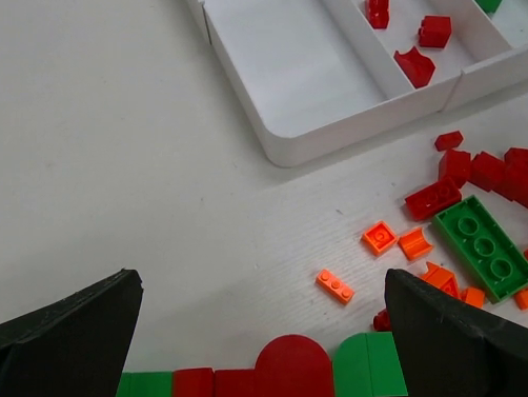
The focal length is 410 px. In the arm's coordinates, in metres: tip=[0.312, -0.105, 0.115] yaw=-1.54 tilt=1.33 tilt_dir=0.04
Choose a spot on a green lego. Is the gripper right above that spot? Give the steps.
Green lego: at (467, 226)
Where the gripper would land: (271, 335)
Gap right in the image ≈ 0.126 m
Gap up in the image ≈ 0.065 m
Image right, in the arm's axes = (cos(yaw), sin(yaw)) = (cos(-1.54), sin(-1.54)) = (0.031, -1.000)
Image up, in the arm's axes = (-sin(yaw), cos(yaw)) = (1.000, 0.031)
Move = gap right × image right + gap up × image up = 0.126 × (0.031, -1.000) + 0.065 × (1.000, 0.031) = (0.069, -0.124) m
Target = tip + move = (0.312, -0.105) + (0.069, -0.124) = (0.381, -0.229) m
Distance to move = √(0.069² + (-0.124)²) = 0.142 m
Lined up (within 0.02 m)? 0.142 ≥ 0.02, so no
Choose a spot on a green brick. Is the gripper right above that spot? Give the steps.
Green brick: at (388, 384)
Where the gripper would land: (271, 335)
Gap right in the image ≈ 0.058 m
Gap up in the image ≈ -0.032 m
Image right, in the arm's axes = (cos(yaw), sin(yaw)) = (cos(-1.54), sin(-1.54)) = (0.031, -1.000)
Image up, in the arm's axes = (-sin(yaw), cos(yaw)) = (1.000, 0.031)
Move = gap right × image right + gap up × image up = 0.058 × (0.031, -1.000) + (-0.032) × (1.000, 0.031) = (-0.030, -0.059) m
Target = tip + move = (0.312, -0.105) + (-0.030, -0.059) = (0.282, -0.164) m
Distance to move = √((-0.030)² + (-0.059)²) = 0.066 m
Lined up (within 0.02 m)? 0.066 ≥ 0.02, so no
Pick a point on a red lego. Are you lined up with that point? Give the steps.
Red lego: at (434, 32)
Where the gripper would land: (271, 335)
Gap right in the image ≈ 0.126 m
Gap up in the image ≈ 0.220 m
Image right, in the arm's axes = (cos(yaw), sin(yaw)) = (cos(-1.54), sin(-1.54)) = (0.031, -1.000)
Image up, in the arm's axes = (-sin(yaw), cos(yaw)) = (1.000, 0.031)
Move = gap right × image right + gap up × image up = 0.126 × (0.031, -1.000) + 0.220 × (1.000, 0.031) = (0.224, -0.119) m
Target = tip + move = (0.312, -0.105) + (0.224, -0.119) = (0.536, -0.224) m
Distance to move = √(0.224² + (-0.119)²) = 0.254 m
Lined up (within 0.02 m)? 0.254 ≥ 0.02, so no
